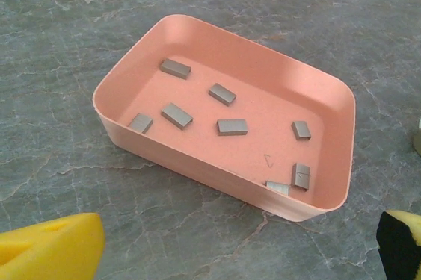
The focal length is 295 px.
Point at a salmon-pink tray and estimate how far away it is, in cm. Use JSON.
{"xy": [217, 172], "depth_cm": 18.7}
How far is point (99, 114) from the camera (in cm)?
18.2
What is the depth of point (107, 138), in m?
0.222
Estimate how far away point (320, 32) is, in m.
0.385
